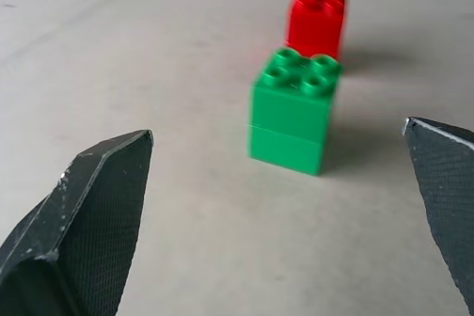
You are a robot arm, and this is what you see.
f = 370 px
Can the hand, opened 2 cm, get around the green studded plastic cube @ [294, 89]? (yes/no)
No
